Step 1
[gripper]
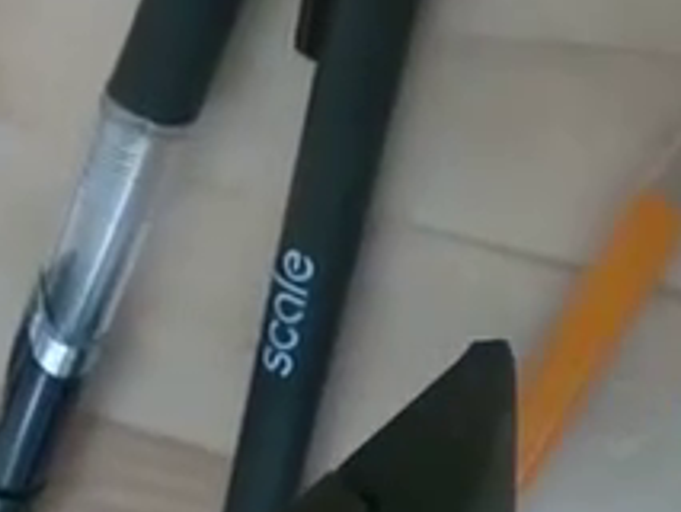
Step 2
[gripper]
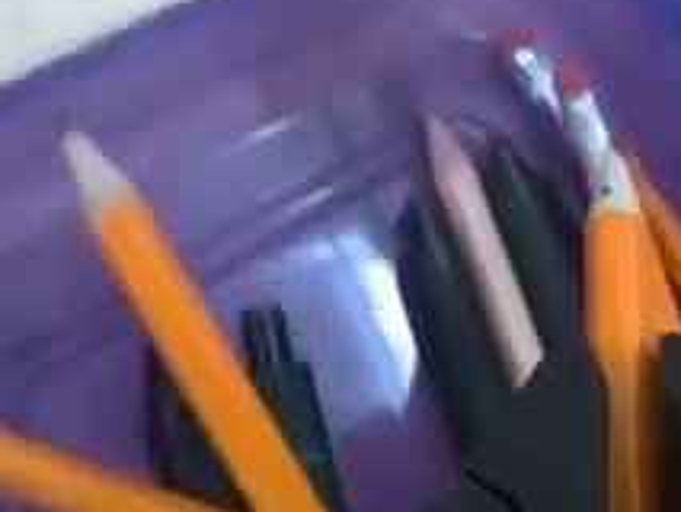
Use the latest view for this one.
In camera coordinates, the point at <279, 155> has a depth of 16.7 cm.
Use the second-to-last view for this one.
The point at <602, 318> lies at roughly 12.3 cm from the camera.
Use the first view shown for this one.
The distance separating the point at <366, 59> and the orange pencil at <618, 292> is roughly 4.0 cm.
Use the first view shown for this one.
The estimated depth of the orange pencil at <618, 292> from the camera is 12.1 cm.
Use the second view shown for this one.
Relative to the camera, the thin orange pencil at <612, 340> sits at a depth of 10.1 cm.
